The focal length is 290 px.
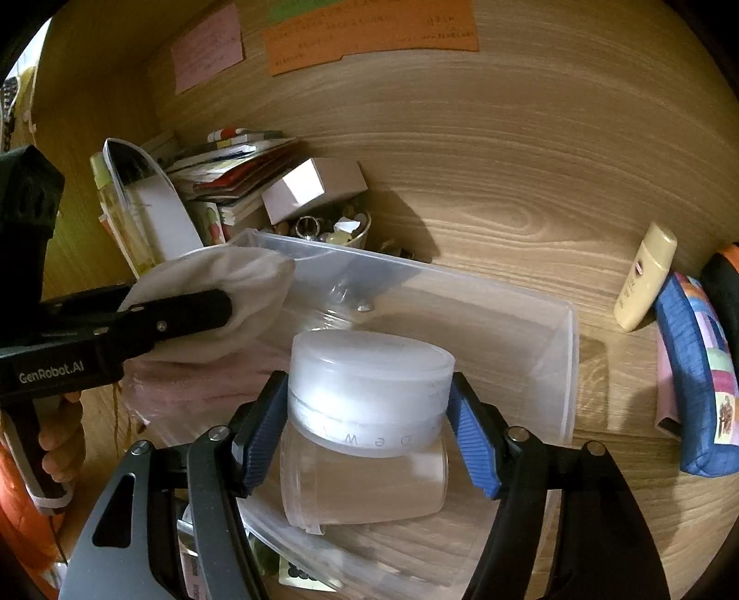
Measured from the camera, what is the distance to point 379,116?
216mm

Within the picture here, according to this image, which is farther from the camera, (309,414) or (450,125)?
(450,125)

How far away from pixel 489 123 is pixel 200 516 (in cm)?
27.6

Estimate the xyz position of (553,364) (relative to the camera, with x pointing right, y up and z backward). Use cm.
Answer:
(10.1, -3.1, -12.7)

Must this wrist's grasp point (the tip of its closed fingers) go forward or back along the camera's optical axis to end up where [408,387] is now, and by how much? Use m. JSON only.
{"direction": "back", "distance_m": 0.043}

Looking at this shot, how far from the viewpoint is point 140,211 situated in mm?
257

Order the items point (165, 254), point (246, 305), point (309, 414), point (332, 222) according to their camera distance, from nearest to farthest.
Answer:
point (309, 414) < point (246, 305) < point (332, 222) < point (165, 254)

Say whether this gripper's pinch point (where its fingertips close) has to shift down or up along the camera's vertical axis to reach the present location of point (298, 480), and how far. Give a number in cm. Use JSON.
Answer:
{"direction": "down", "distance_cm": 2.9}

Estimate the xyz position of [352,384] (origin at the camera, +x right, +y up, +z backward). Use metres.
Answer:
(-0.004, -0.024, -0.087)

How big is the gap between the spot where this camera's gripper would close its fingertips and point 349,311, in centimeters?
11.4

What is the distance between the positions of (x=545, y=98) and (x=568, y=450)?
0.234m

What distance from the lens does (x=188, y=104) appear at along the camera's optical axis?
0.864ft

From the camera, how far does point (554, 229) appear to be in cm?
21.3

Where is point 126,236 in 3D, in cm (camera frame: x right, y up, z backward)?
(-29.2, 8.6, -25.0)

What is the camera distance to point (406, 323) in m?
0.203

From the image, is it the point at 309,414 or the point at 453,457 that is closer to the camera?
the point at 309,414

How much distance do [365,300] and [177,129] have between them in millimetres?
398

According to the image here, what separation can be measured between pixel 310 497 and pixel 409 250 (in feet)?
0.837

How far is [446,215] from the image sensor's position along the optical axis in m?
0.257

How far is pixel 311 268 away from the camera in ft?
0.724

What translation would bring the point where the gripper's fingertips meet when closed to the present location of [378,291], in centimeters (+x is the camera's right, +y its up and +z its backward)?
(0.8, 4.7, -6.7)

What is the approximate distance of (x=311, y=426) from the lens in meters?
0.086

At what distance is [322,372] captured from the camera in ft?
0.302

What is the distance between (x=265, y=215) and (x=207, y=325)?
17.1 cm

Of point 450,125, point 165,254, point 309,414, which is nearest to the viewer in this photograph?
point 309,414

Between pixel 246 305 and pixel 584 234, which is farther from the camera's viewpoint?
pixel 584 234

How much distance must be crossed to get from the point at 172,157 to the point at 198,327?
0.359m
